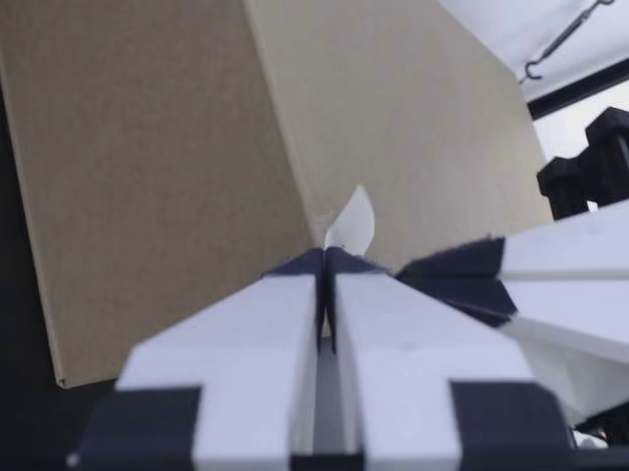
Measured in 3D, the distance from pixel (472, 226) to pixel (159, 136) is 15.2 cm.
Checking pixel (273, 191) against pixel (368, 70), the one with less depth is pixel (273, 191).
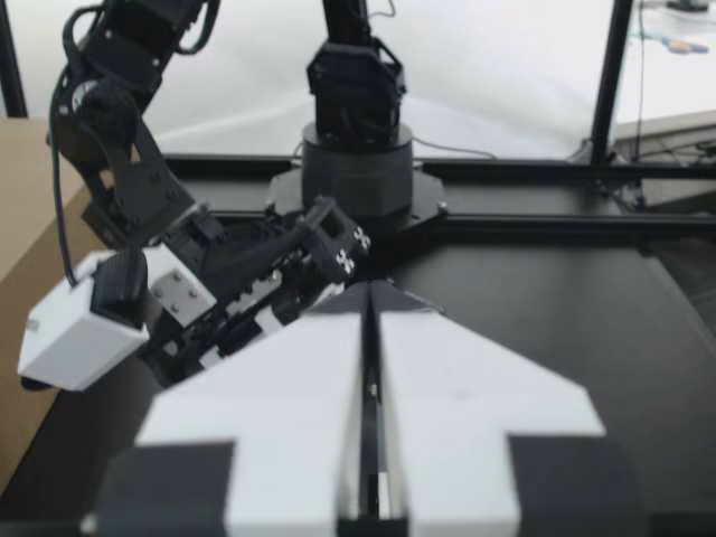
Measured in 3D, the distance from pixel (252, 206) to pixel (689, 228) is 48.7 cm.
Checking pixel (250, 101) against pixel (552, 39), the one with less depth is pixel (552, 39).
